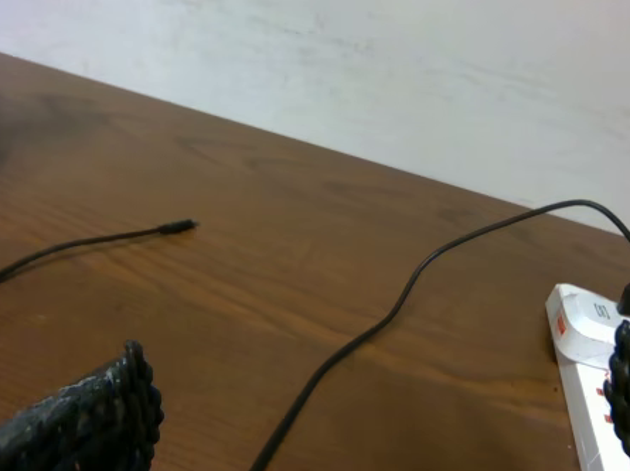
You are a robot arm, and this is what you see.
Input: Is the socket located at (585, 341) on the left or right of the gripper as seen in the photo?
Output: right
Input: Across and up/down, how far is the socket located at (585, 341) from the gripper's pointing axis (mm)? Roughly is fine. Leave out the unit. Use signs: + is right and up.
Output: [149, -141]
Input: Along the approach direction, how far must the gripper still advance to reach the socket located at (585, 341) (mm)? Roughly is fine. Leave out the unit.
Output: 186
